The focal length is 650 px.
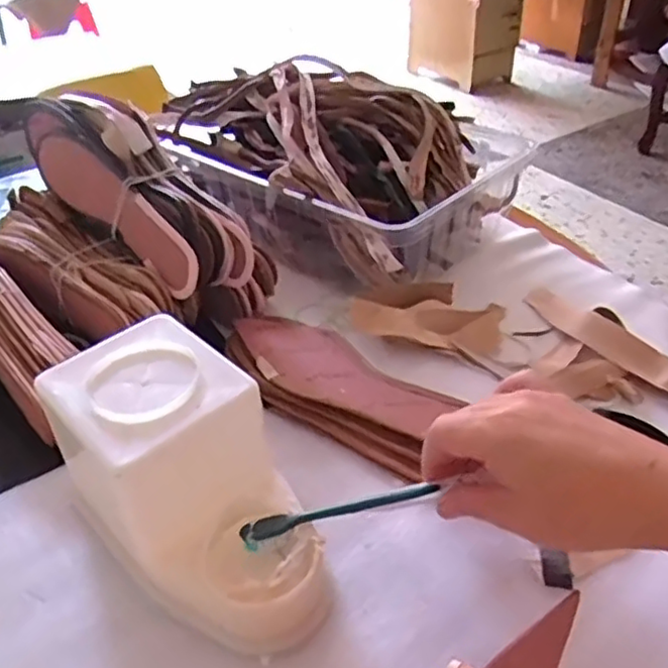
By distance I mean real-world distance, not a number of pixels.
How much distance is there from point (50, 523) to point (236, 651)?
16.3 cm

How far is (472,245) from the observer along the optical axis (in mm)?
702

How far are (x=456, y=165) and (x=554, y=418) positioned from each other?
434 mm

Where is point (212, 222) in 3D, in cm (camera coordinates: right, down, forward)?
(-10.3, -9.4, 55.0)

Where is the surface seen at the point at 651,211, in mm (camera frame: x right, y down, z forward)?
(999, -386, 2048)

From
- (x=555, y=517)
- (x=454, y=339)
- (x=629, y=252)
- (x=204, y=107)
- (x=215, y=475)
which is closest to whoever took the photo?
(x=555, y=517)

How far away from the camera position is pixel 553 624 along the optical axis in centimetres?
31.6

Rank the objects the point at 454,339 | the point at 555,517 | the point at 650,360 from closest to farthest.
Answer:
the point at 555,517, the point at 650,360, the point at 454,339

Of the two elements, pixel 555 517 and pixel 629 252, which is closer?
pixel 555 517

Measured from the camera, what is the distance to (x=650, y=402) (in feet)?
1.728

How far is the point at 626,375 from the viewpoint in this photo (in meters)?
0.543

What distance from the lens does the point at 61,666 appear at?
1.230ft

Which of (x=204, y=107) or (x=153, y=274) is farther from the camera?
(x=204, y=107)

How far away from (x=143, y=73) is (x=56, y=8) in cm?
98.3

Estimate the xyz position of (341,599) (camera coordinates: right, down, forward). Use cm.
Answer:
(0.5, 16.1, 39.4)

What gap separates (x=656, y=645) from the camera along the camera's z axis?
370mm

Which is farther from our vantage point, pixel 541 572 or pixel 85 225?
pixel 85 225

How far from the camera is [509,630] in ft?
1.232

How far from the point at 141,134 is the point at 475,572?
0.468 metres

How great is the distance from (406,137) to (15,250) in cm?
40.0

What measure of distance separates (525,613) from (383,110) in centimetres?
50.1

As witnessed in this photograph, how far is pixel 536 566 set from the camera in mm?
403

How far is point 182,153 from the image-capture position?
0.711 metres
